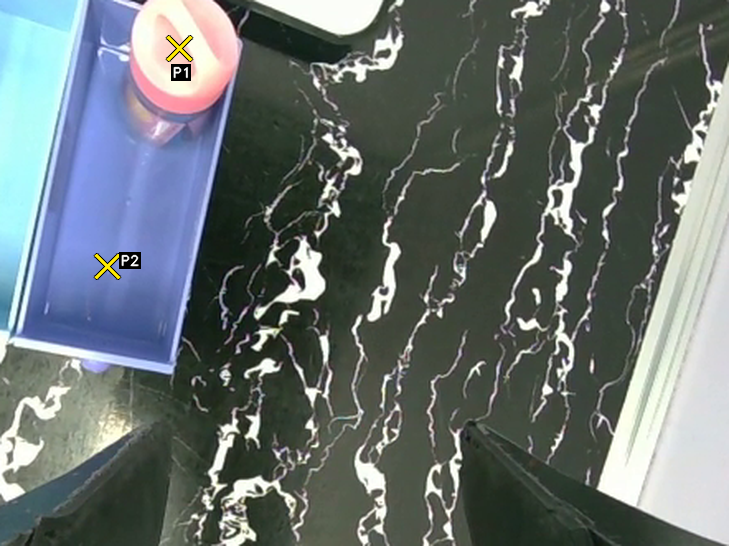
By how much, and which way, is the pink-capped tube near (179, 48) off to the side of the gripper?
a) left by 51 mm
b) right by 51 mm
a

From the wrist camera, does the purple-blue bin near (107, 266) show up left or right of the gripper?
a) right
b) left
b

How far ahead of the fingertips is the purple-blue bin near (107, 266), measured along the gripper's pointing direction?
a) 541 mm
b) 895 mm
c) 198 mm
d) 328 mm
c

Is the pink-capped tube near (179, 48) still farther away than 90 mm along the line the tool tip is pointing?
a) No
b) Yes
b

